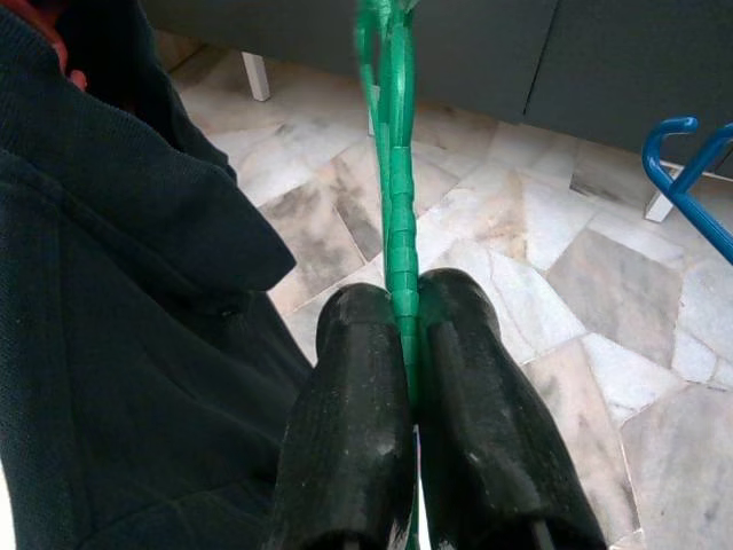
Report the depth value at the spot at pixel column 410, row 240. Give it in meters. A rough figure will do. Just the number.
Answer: 0.10
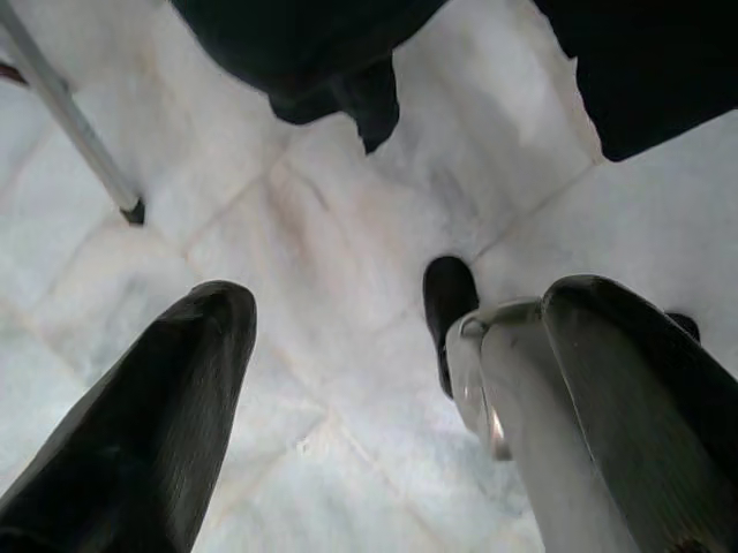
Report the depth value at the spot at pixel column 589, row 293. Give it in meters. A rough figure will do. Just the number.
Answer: 0.09
